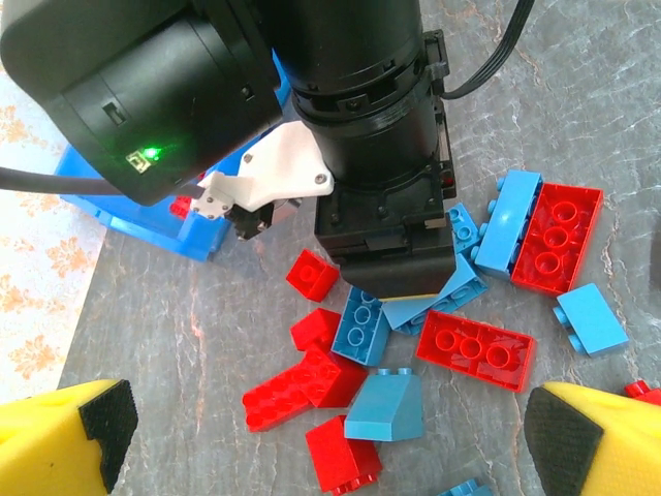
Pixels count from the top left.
The gap between the jaw tips and the small blue brick at <584, 312> is about 17.4 centimeters.
